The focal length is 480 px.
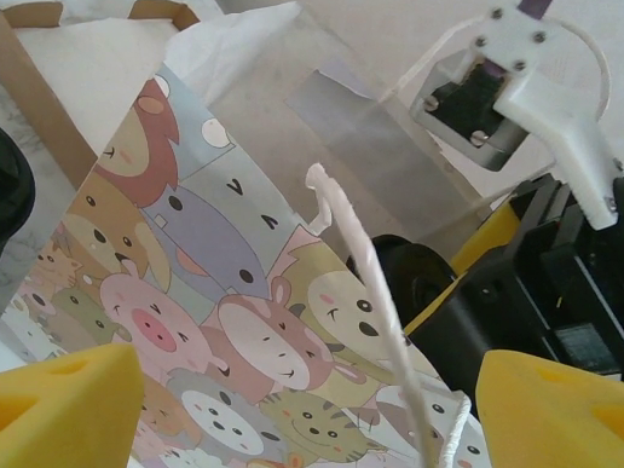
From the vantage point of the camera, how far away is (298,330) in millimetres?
178

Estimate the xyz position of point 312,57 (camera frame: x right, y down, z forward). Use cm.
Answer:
(0.0, -8.7, 23.1)

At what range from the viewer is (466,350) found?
151mm

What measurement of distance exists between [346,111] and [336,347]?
12.8 cm

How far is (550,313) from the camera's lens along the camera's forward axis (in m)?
0.140

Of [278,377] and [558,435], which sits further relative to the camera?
[278,377]

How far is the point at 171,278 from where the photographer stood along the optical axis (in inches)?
7.58

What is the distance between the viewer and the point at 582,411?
0.224 feet

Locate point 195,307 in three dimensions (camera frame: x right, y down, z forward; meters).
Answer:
(-0.048, 0.031, 0.196)

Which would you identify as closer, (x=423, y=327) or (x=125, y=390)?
(x=125, y=390)

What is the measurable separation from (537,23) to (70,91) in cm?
38.1

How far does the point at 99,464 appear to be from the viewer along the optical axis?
79 mm

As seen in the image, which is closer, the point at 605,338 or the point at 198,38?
the point at 605,338

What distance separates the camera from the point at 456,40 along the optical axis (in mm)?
577

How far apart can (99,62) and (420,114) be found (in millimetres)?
373

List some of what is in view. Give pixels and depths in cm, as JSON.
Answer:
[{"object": "cartoon-animal paper bag", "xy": [237, 336], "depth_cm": 19.5}]

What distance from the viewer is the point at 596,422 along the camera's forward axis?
0.067m

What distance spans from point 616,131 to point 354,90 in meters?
0.417
